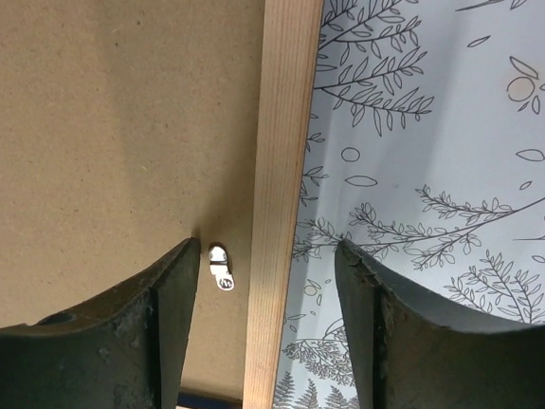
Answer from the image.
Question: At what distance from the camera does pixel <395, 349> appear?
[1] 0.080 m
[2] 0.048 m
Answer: 1

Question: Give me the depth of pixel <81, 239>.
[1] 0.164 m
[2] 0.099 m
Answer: 1

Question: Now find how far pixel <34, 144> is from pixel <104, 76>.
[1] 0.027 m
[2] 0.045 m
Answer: 2

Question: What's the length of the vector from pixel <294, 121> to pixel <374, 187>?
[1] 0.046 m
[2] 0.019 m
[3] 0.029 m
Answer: 1

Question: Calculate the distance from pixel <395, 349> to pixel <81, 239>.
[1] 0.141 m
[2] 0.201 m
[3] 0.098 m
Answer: 1

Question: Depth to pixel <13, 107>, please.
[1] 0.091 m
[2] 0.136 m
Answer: 2

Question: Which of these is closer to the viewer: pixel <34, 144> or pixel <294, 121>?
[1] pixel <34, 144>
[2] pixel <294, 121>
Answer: 2

